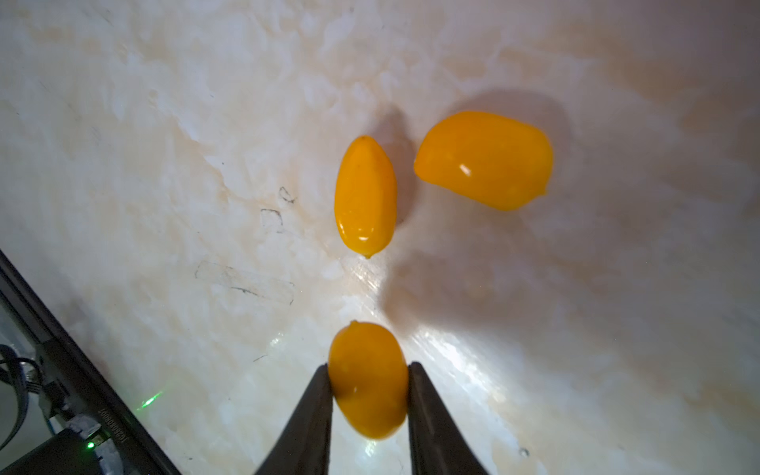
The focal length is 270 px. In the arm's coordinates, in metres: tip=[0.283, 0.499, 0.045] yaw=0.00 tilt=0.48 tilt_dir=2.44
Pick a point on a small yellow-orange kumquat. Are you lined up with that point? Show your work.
Small yellow-orange kumquat: pixel (368, 380)
Going straight down, the gripper lands at: (366, 378)
Offset right in the image ≈ 0.004 m
Offset up in the image ≈ 0.007 m
Image right, in the arm's axes = (cos(yaw), sin(yaw)) = (cos(0.00), sin(0.00)) = (1.000, 0.000)
Image up, in the arm's axes = (-sin(yaw), cos(yaw)) = (0.000, 1.000)
Move = offset right × image right + offset up × image up = 0.004 × (1.000, 0.000) + 0.007 × (0.000, 1.000) = (0.004, 0.007) m
Target = tip + move = (0.283, 0.499) + (0.004, 0.007) = (0.287, 0.506) m
Length of the move = √(0.004² + 0.007²) = 0.008 m
Lined up (within 0.02 m)? 0.008 < 0.02, so yes
